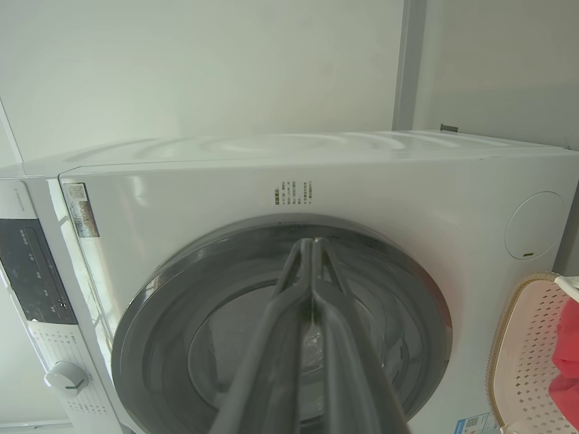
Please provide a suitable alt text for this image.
A gripper points toward the round door of a white front-loading appliance turned sideways in the frame, with a pale perforated container holding something red at the right edge.
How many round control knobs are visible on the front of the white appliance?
There is one round control knob visible.
Give me the range from the camera to pixel [38, 203]. Report lengths in meters. No need to be exact. Tell me briefly.
Pixel [38, 203] sits about 0.40m away.
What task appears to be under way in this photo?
The task appears to involve doing laundry with a gripper.
Based on this photo, what's the distance between the laundry basket seen at [527, 344] and pixel [496, 279] (meters)? No need to be exact. Tell me briefly.
Around 0.11m.
